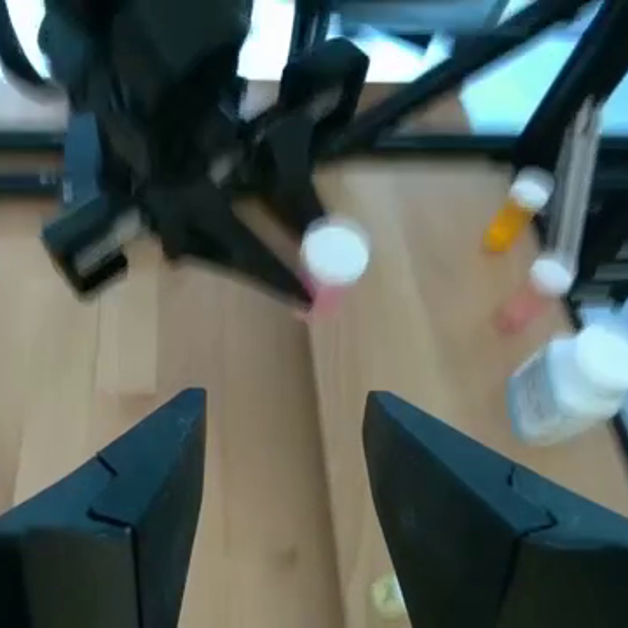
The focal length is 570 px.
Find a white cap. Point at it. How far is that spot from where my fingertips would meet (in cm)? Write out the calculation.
Where the fingertips would meet: at (289, 416), depth ≈ 11.0 cm
White cap: at (334, 243), depth ≈ 23.9 cm
Ahead = object depth − fingertip depth = 23.9 − 11.0 = 12.9 cm
Right of the fingertips ≈ 3.1 cm
Down from the fingertips ≈ -5.1 cm
Total distance = √(ahead² + right² + down²) = √(12.9² + 3.1² + (-5.1)²) = 14.2 cm
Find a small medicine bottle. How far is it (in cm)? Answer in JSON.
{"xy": [532, 185], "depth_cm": 40.4}
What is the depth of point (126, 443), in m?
0.08
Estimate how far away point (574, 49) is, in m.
0.41
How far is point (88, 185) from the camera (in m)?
0.47
